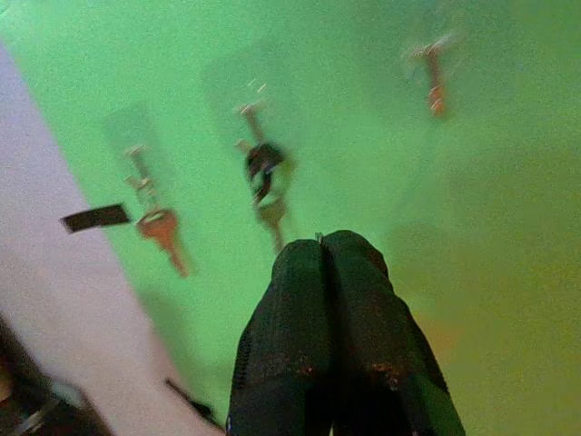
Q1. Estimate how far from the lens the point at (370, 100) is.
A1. The point at (370, 100) sits about 15.4 centimetres away.

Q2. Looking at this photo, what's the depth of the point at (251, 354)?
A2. It's roughly 6.4 centimetres from the lens.

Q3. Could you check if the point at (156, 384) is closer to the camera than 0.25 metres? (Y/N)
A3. N

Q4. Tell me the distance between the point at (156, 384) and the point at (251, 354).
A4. It's about 41.4 centimetres.

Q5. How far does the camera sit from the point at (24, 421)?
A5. I'd say 53.6 centimetres.

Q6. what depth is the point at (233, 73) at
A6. Around 18.3 centimetres.

